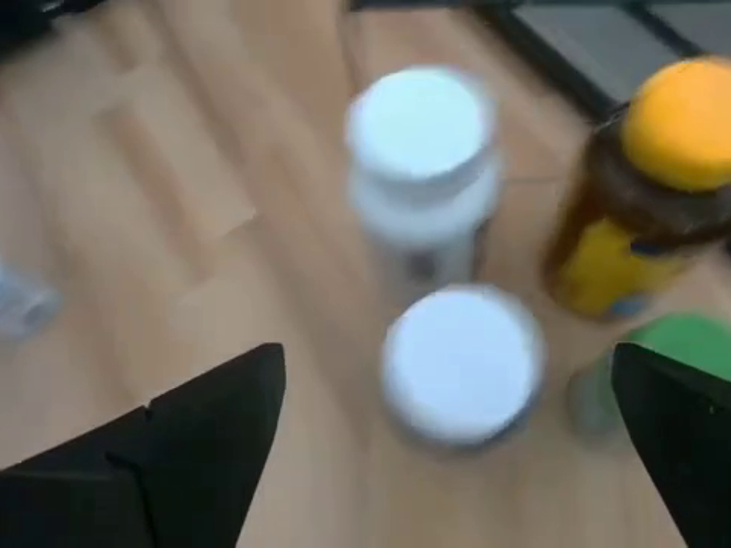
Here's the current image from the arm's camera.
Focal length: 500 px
Query: Say which is nearer to the lens: the spot at (338, 501) or the spot at (562, 443).
Result: the spot at (562, 443)
Query: checking depth order, the spot at (248, 66) or the spot at (651, 442) nearer the camera?
Result: The spot at (651, 442) is closer to the camera.
Query: Assess if the spot at (305, 512) is at a larger distance from the camera than the spot at (255, 165).
Result: No.
Query: Estimate the real-world distance between the spot at (338, 501) and the spot at (248, 66).
Result: About 36.4 centimetres.
